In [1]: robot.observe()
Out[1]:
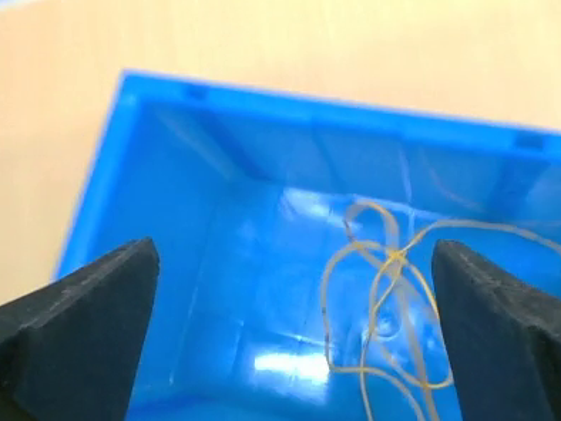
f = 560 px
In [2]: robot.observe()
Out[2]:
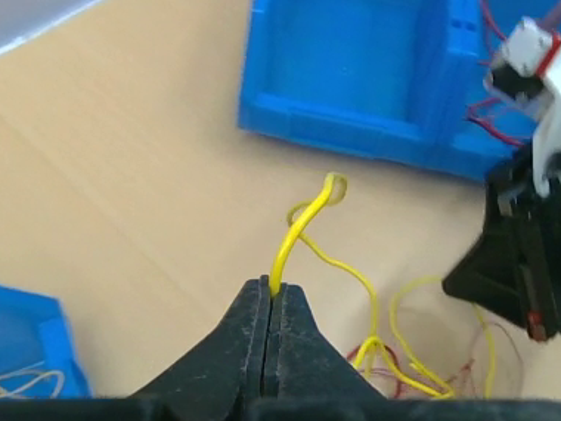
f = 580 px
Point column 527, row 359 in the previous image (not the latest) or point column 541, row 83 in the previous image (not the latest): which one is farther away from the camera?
point column 541, row 83 in the previous image (not the latest)
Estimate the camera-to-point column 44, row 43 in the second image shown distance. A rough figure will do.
53 cm
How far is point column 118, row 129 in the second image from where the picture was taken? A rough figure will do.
48 cm
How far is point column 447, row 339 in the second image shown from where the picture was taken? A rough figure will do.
40 cm
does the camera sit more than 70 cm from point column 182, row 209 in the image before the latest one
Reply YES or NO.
NO
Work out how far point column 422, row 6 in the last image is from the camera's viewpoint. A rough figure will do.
58 cm
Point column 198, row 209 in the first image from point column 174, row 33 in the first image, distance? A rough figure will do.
15 cm
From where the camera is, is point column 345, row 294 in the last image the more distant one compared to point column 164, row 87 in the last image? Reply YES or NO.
NO
